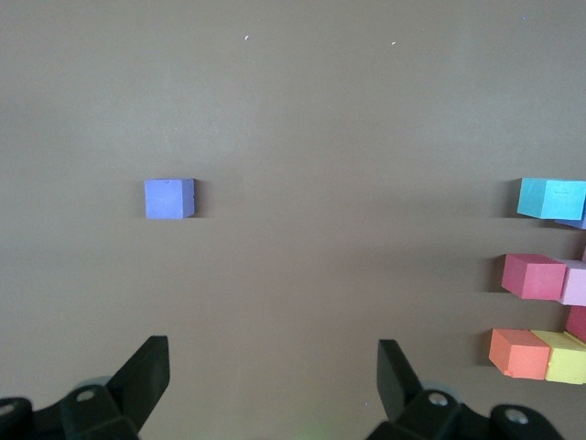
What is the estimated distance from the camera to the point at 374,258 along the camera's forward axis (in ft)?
1.991

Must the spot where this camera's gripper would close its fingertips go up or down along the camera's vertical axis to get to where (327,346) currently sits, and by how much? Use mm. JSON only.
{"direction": "down", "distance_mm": 159}

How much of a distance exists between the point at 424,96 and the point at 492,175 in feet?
0.561

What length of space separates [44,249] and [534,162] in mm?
845

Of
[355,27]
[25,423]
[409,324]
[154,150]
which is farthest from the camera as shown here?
[409,324]

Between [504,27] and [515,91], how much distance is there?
0.318 ft

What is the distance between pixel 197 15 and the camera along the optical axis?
545 mm

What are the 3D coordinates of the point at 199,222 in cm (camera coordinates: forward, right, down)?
(60.4, -16.4, -0.3)

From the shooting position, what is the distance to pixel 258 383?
2.150 ft

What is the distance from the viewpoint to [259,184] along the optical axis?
589 mm

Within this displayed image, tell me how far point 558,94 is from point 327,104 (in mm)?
364

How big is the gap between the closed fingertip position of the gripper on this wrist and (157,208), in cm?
43.8

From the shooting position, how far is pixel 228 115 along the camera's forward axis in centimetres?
57.1

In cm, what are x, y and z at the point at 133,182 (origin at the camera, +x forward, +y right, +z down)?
(59.4, -27.3, -6.9)

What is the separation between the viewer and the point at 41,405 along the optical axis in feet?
2.216

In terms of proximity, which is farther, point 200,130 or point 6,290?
point 6,290

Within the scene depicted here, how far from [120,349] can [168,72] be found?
0.496 metres

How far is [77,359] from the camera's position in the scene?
656mm

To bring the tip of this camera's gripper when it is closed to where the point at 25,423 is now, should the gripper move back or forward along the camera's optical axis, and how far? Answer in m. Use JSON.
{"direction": "back", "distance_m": 0.067}

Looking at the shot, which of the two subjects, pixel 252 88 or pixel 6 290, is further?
pixel 6 290

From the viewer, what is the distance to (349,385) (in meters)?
0.651

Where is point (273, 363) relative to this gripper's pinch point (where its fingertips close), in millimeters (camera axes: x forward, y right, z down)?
(483, -31, 193)

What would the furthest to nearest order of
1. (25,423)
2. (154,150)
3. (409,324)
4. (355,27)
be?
(409,324) → (154,150) → (355,27) → (25,423)

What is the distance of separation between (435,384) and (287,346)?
0.925 feet

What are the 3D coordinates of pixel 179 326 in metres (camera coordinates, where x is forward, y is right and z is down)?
(0.639, -0.209, 0.186)

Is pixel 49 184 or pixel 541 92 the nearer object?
pixel 541 92

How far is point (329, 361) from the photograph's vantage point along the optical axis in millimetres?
644
